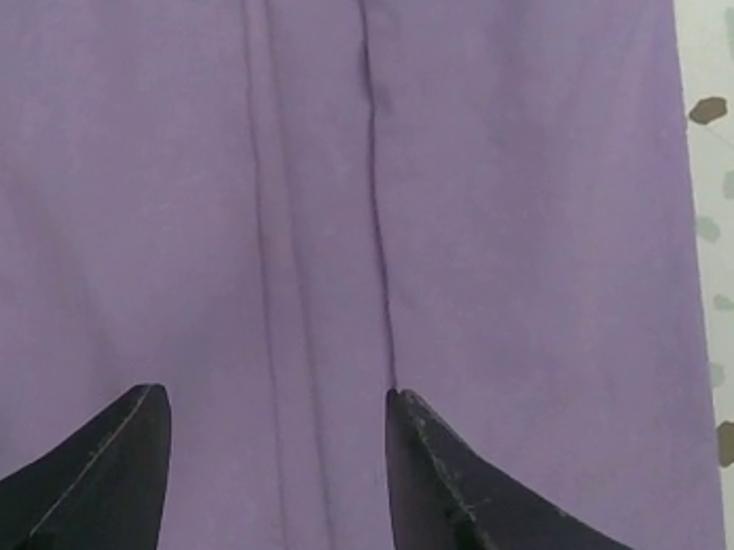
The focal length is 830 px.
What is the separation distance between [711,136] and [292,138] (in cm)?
13.9

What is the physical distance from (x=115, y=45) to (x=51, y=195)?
47 millimetres

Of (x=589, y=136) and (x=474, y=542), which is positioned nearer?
(x=474, y=542)

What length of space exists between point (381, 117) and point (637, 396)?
0.126m

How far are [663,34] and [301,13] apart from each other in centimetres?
11.7

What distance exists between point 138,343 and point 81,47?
3.43 inches

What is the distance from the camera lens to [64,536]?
0.081 m

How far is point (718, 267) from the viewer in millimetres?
281

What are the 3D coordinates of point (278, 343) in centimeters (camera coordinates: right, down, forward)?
(-2.7, 2.1, 25.2)

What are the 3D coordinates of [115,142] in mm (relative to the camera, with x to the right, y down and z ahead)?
(-73, -38, 234)

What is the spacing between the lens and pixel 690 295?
28.0 centimetres

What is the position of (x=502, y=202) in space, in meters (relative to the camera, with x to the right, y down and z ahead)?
(0.042, -0.023, 0.262)

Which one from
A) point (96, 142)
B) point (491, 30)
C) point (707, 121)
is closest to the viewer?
point (96, 142)

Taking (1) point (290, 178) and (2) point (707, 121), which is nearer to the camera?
(1) point (290, 178)

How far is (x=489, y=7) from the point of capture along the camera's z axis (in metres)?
0.254

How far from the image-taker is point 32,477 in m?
0.096

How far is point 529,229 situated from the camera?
0.265 meters

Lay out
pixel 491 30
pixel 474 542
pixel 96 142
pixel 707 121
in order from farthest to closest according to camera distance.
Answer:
pixel 707 121 > pixel 491 30 > pixel 96 142 > pixel 474 542

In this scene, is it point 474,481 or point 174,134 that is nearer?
point 474,481

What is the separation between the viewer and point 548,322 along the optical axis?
271 millimetres

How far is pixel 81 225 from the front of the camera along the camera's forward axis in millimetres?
233

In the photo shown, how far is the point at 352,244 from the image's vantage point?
0.253m

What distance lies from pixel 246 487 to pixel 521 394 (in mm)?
93
